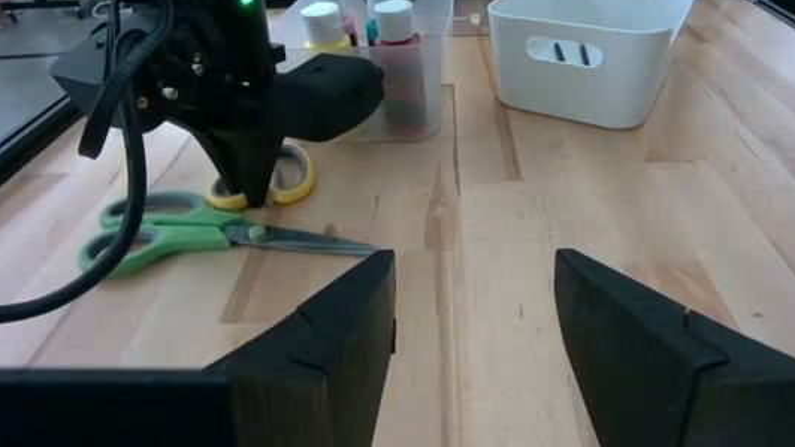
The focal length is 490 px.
Q: Looking through the wrist camera, on which side of the gripper would you not find the green scissors at (x=184, y=227): left or right?
[A] right
[B] left
A: [A]
Q: Which half of a non-mirrored copy of this photo contains the smooth white plastic bin at (x=543, y=88), left or right?
[A] right
[B] left
A: [A]
